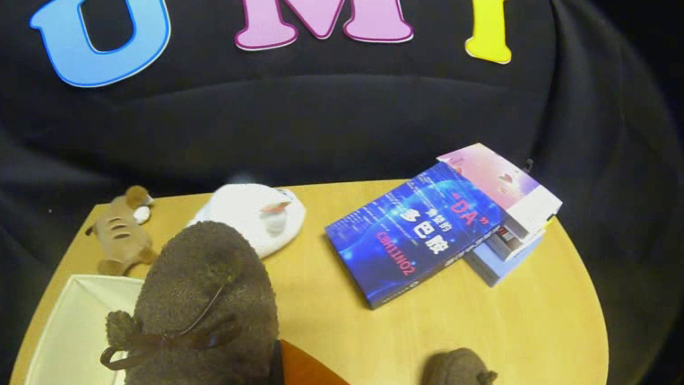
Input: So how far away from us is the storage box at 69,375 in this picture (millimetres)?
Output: ~167 millimetres.
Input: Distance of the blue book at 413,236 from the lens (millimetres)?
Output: ~437 millimetres.
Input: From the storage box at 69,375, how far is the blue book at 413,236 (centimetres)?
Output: ~53.9 centimetres.
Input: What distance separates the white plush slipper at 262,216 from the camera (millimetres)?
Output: ~416 millimetres.
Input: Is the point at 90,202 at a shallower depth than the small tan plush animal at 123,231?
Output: No.
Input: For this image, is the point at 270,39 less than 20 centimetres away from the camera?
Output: No.
